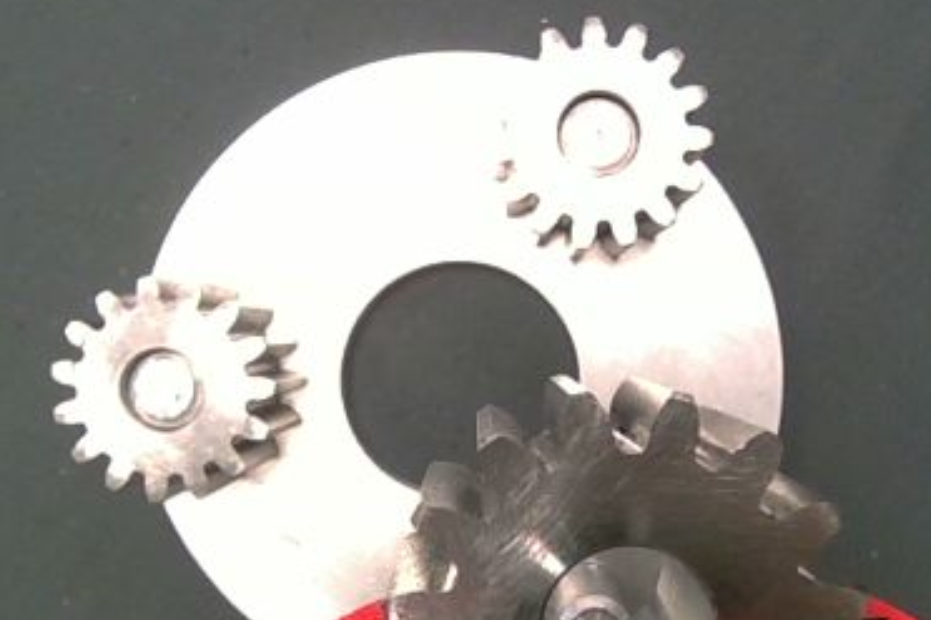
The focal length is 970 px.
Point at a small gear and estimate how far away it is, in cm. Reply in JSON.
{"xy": [603, 144], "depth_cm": 17.9}
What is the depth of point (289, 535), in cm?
20.2
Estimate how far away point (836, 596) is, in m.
0.084
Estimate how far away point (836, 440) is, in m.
0.213
